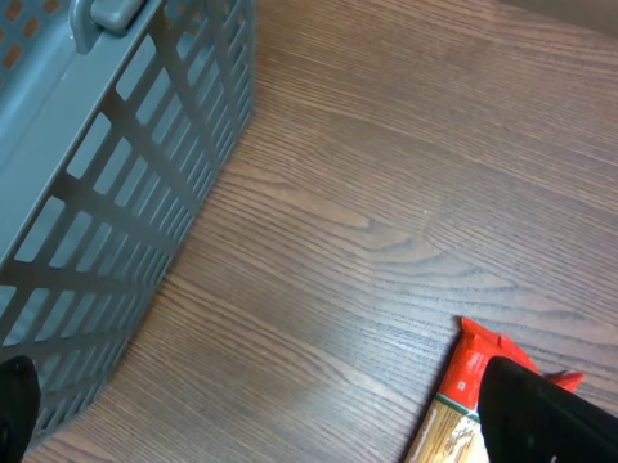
Up-down offset from the TCP line to the grey basket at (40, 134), per the wrist camera in millimeters? 41 mm up
Would a 50 mm advance of the TCP along its approach vector fall short of the grey basket? Return a boolean. true
Is the grey basket right of the gripper or left of it? left
